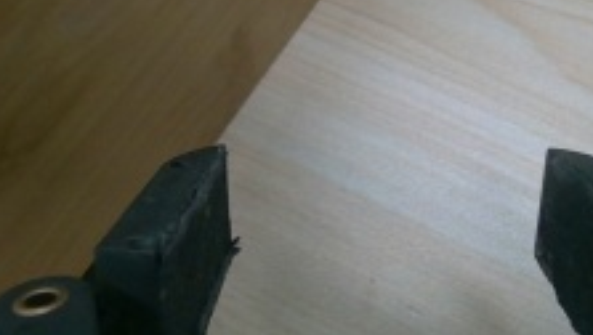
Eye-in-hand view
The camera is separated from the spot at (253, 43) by 137 millimetres.
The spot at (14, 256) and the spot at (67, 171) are 15 millimetres apart.
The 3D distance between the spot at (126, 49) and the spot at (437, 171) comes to 73 millimetres.
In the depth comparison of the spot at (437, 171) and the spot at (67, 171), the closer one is the spot at (67, 171).
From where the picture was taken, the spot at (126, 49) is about 97 millimetres away.
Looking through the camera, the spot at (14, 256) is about 95 millimetres away.
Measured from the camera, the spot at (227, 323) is 122 millimetres away.
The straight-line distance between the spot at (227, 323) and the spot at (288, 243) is 21 millimetres.
